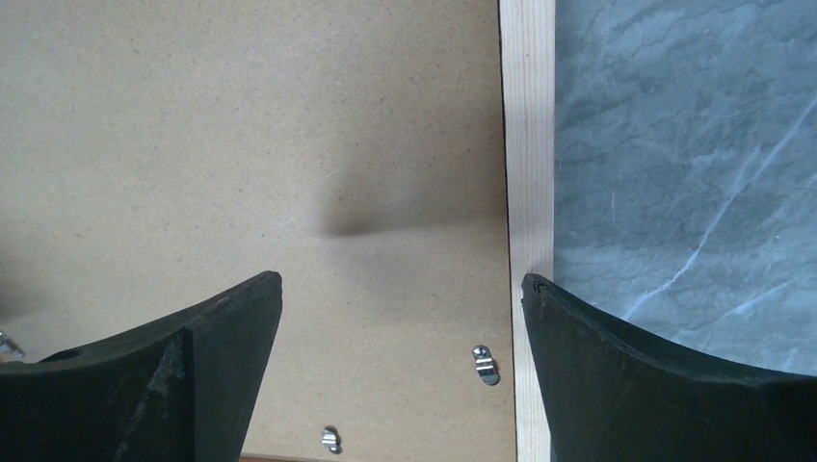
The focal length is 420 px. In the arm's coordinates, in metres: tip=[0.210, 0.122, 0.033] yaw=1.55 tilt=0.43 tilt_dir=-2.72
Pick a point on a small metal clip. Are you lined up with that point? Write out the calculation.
Small metal clip: at (486, 366)
Spot straight below the gripper: (412, 251)
Offset right in the image ≈ 0.033 m
Offset up in the image ≈ -0.054 m
Image right, in the arm's axes = (cos(yaw), sin(yaw)) = (cos(1.55), sin(1.55)) = (0.021, 1.000)
Image up, in the arm's axes = (-sin(yaw), cos(yaw)) = (-1.000, 0.021)
Move = offset right × image right + offset up × image up = 0.033 × (0.021, 1.000) + (-0.054) × (-1.000, 0.021) = (0.055, 0.032) m
Goal = tip + move = (0.210, 0.122) + (0.055, 0.032) = (0.265, 0.154) m
Length of the move = √(0.055² + 0.032²) = 0.064 m
Lined up (within 0.02 m)? 0.064 ≥ 0.02, so no
